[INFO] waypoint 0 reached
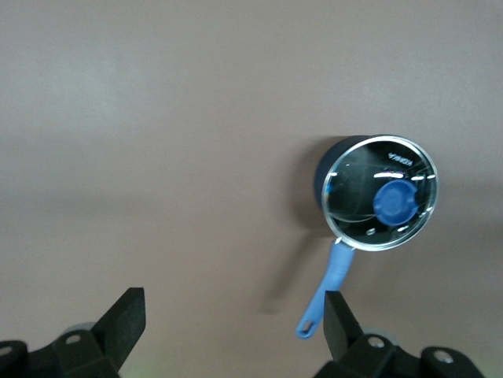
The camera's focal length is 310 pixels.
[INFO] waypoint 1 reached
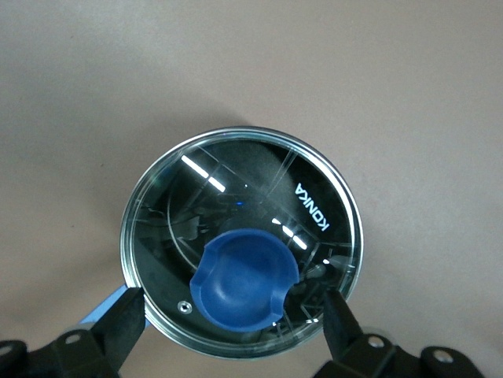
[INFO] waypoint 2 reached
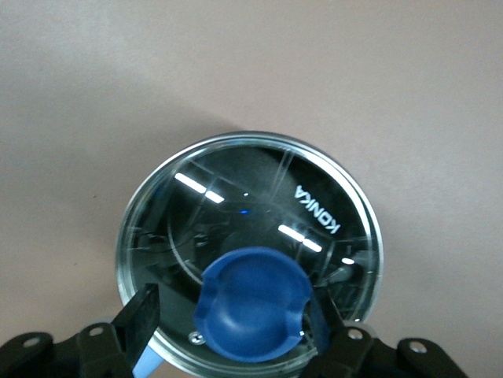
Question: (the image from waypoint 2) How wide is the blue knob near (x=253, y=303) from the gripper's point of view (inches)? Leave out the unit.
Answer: 2.1

